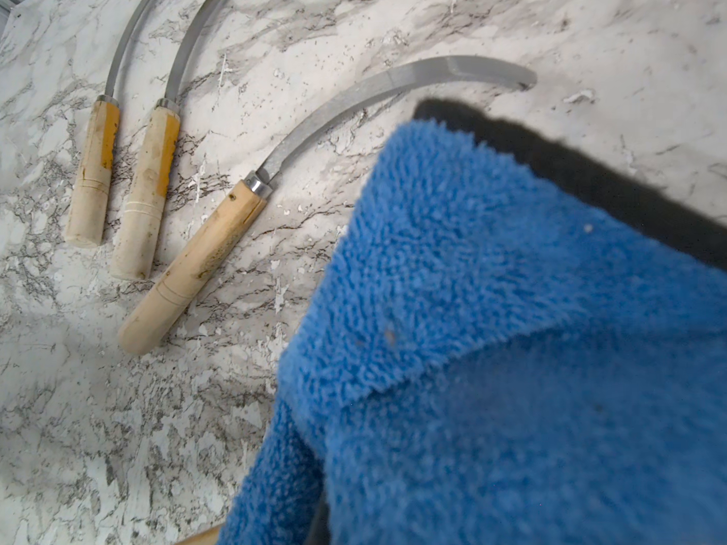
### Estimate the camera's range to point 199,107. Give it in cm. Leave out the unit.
27.5

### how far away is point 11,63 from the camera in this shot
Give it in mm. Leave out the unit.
473

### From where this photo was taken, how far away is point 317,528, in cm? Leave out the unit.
6.3

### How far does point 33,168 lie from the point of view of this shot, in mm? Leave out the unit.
377

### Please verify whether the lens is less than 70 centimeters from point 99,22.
yes

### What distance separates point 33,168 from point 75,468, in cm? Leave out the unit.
31.3

